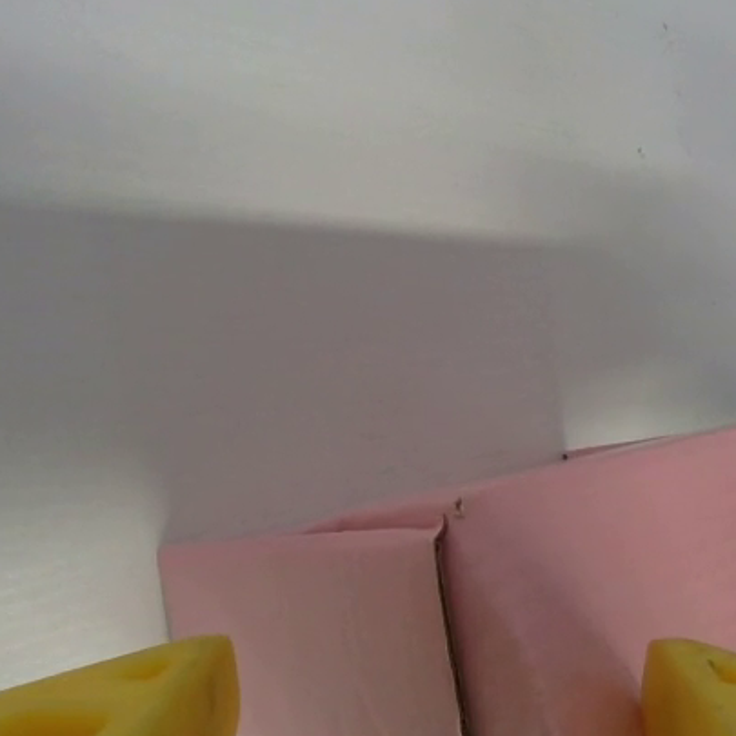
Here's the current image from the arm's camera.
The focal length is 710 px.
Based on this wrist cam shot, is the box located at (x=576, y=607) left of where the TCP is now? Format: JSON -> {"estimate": false}
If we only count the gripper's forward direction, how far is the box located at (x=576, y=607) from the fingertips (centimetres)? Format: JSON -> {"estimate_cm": 0.9}
